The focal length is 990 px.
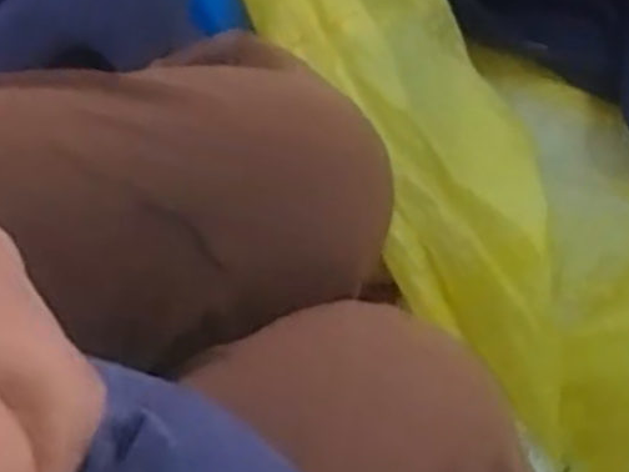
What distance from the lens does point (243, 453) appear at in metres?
0.270

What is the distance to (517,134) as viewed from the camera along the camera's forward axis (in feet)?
2.248

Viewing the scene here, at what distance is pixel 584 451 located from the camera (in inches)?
28.25

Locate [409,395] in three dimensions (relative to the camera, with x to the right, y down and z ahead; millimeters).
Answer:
(30, 48, 311)

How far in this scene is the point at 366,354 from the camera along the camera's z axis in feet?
1.050

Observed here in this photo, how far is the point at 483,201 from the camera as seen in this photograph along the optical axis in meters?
0.651

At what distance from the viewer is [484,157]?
66.5cm

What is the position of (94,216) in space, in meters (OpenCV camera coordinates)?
(-0.071, -0.007, 0.329)

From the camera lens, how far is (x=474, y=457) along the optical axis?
0.306 metres

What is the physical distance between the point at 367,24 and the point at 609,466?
35.3cm

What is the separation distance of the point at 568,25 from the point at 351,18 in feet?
0.868

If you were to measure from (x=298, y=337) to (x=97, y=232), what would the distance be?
7.4 centimetres

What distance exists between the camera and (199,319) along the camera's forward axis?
1.104 ft

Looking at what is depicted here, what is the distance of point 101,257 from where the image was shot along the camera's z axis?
1.081 feet

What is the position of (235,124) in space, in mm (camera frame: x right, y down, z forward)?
(-27, -39, 340)

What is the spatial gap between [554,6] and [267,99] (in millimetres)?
569
